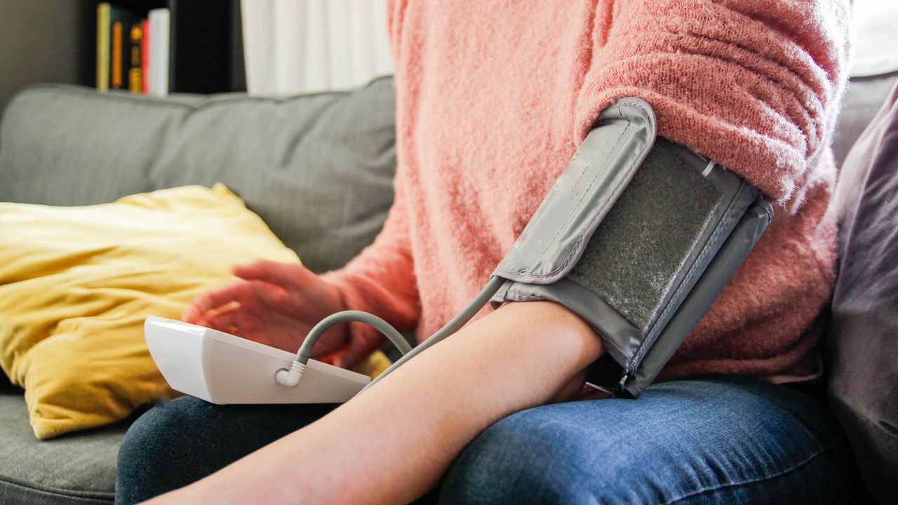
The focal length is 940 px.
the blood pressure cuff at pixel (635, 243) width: 14.8 centimeters.
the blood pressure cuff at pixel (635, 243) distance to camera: 54.8 centimeters.
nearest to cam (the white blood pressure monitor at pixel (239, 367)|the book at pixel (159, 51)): The white blood pressure monitor.
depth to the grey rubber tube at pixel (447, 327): 56.9 centimeters.
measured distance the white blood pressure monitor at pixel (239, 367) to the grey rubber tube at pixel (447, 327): 14.5 centimeters.
